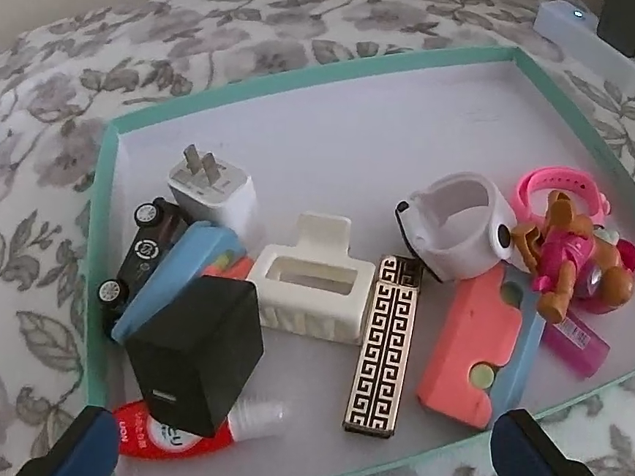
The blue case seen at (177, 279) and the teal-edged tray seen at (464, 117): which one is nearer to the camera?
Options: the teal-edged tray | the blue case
the blue case
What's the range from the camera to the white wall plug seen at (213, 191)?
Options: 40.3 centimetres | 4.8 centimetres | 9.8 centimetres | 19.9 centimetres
19.9 centimetres
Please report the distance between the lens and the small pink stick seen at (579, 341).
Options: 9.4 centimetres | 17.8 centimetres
17.8 centimetres
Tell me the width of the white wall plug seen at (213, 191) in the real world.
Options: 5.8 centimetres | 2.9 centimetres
2.9 centimetres
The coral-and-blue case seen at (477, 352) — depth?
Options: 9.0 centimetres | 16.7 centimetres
16.7 centimetres
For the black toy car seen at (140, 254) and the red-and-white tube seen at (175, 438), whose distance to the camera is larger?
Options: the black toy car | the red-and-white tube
the black toy car
